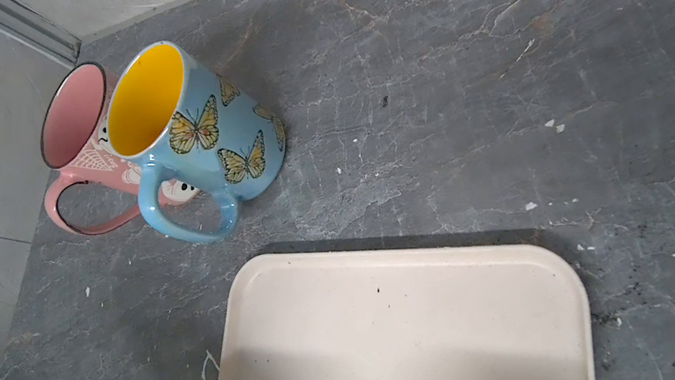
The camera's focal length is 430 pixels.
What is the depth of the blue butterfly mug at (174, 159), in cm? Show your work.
Actual size ≈ 10.6 cm
Opposite edges: (140, 210), (228, 82)
Apparent size = sqrt((228 - 140)^2 + (210 - 82)^2) = 155 px
Distance from the camera = focal length * actual size / apparent size = 430 * 10.6 / 155 = 29.4 cm
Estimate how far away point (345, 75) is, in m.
0.381
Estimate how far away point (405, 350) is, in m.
0.292
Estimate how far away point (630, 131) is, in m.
0.264
